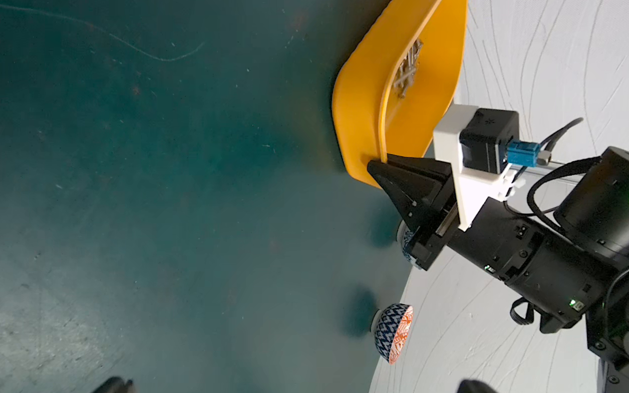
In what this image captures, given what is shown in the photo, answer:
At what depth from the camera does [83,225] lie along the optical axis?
0.170 meters

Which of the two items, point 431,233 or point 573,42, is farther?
point 573,42

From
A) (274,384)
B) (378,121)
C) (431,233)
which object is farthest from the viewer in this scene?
(274,384)

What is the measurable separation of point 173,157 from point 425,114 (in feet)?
1.133

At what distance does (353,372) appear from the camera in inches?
24.98

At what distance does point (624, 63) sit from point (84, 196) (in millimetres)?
730

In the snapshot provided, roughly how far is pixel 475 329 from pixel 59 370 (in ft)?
2.575

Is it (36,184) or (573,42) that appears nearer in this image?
(36,184)

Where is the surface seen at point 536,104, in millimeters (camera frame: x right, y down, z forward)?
(431, -167, 687)

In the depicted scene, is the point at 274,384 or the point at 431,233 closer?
the point at 431,233

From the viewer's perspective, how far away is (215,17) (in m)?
0.207

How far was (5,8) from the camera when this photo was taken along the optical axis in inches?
5.02

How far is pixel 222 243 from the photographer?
0.850 ft

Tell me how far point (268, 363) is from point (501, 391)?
596 millimetres

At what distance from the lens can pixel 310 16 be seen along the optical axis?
281 mm

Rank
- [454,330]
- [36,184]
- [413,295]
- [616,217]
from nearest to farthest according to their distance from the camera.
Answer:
[36,184], [616,217], [454,330], [413,295]

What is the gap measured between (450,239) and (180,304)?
8.52 inches

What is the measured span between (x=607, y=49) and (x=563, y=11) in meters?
0.093

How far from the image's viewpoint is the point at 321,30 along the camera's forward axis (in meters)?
0.297

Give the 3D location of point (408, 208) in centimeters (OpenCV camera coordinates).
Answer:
(8.1, 1.1, 29.6)

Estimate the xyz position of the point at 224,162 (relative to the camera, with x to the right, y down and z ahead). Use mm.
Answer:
(-66, -23, 241)

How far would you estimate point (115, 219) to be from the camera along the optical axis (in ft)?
0.601

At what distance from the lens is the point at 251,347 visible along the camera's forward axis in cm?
32.6
